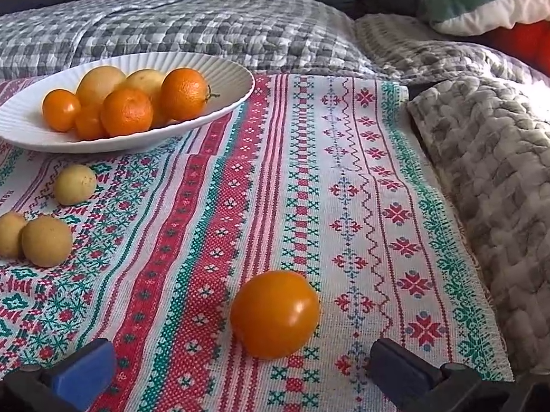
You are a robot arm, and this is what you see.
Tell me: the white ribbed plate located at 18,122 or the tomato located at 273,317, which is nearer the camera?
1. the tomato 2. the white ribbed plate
1

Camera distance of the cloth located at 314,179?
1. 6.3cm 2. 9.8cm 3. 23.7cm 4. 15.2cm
3

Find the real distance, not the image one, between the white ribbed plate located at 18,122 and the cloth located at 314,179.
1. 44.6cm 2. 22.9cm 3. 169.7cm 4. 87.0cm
2

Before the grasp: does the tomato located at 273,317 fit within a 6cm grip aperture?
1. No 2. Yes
2

